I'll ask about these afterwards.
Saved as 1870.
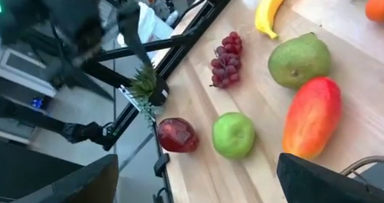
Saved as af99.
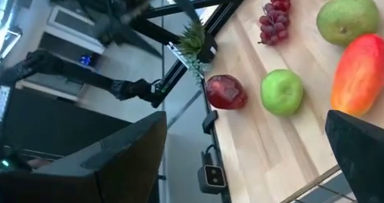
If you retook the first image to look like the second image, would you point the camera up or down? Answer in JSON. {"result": "down"}
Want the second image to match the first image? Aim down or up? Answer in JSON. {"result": "up"}
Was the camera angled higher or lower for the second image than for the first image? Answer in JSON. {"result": "lower"}
